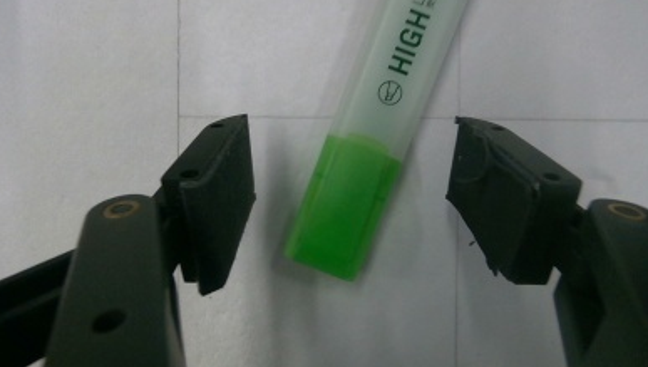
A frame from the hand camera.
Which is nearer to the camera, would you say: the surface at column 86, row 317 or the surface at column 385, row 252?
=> The surface at column 86, row 317
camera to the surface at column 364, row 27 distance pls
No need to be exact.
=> 12 cm
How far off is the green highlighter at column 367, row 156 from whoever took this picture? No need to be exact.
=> 10 cm
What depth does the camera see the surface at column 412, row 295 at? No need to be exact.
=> 12 cm
